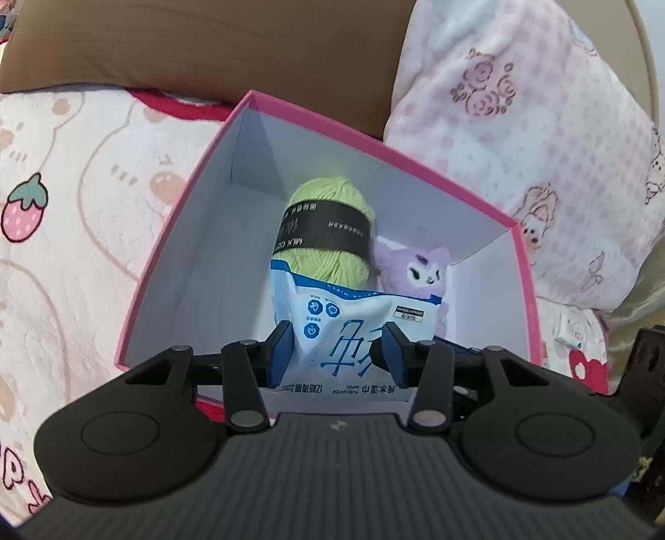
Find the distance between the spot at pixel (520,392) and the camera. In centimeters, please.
Approx. 6.2 cm
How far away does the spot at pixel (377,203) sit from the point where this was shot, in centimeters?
Approx. 29.3 cm
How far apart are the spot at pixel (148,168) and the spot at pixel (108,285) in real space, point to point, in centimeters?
Approx. 12.6 cm
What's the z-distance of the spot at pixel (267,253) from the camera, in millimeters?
Approx. 274 mm
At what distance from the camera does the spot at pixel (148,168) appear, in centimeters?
Approx. 25.9 cm
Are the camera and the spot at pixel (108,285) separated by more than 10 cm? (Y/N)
Y
